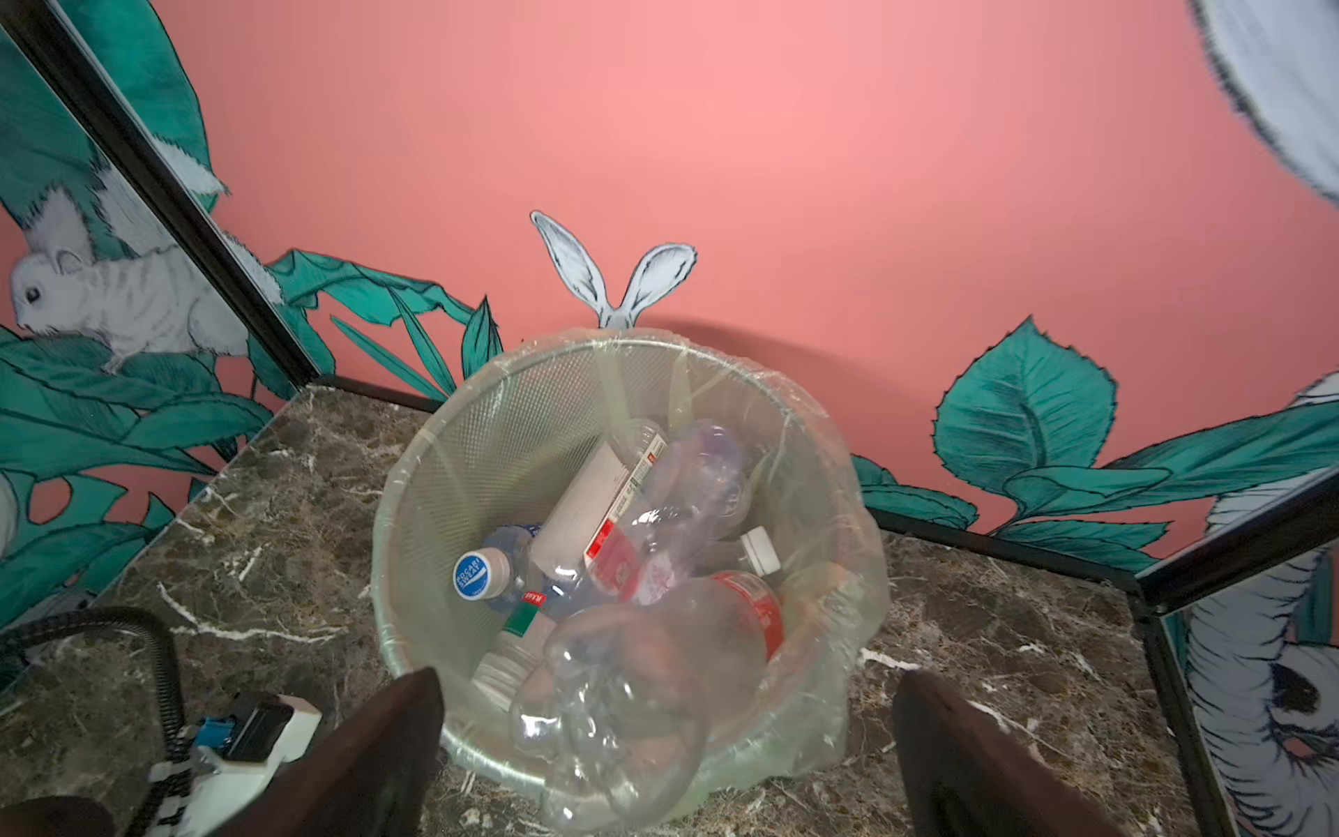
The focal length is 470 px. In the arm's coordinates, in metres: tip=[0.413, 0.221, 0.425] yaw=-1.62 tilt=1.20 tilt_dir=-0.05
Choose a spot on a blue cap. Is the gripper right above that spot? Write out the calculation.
Blue cap: pixel (478, 574)
Going straight down, the gripper lands at: (661, 784)
Gap right in the image ≈ -0.121 m
Gap up in the image ≈ 0.119 m
Image right, in the arm's axes = (cos(yaw), sin(yaw)) = (cos(-1.62), sin(-1.62)) = (-0.049, -0.999)
Image up, in the arm's axes = (-sin(yaw), cos(yaw)) = (0.999, -0.049)
Move = gap right * image right + gap up * image up = -0.121 * (-0.049, -0.999) + 0.119 * (0.999, -0.049) = (0.125, 0.115) m
Target = tip + move = (0.413, 0.221) + (0.125, 0.115) = (0.538, 0.336) m
Distance to move = sqrt(0.125^2 + 0.115^2) = 0.170 m
Lined up (within 0.02 m)? 0.170 >= 0.02, so no
